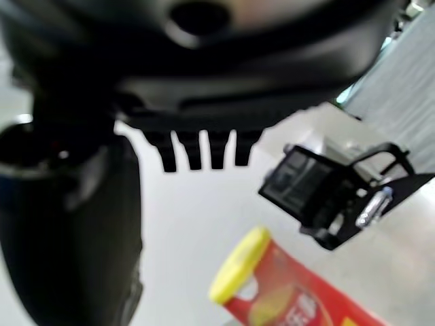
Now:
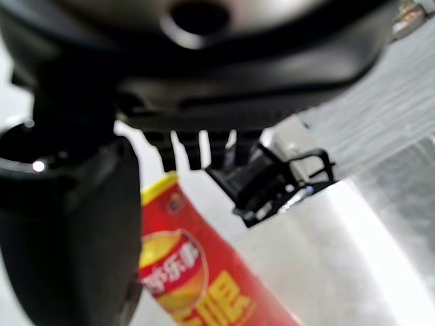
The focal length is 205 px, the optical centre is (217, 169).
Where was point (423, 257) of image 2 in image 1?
out of view
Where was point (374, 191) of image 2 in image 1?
out of view
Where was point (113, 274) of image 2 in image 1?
on the gripper
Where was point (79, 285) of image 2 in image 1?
on the gripper
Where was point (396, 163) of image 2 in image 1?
out of view
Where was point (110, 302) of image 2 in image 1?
on the gripper
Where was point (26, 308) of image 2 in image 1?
on the gripper
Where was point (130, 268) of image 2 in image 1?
on the gripper
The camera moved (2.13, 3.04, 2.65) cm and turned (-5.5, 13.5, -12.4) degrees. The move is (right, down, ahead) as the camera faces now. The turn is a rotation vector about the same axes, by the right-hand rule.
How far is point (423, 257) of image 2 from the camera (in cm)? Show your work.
In image 1: out of view, so can't triangulate
Depth ≈ 17.9 cm
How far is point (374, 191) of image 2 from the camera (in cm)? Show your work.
In image 1: out of view, so can't triangulate
Depth ≈ 28.9 cm
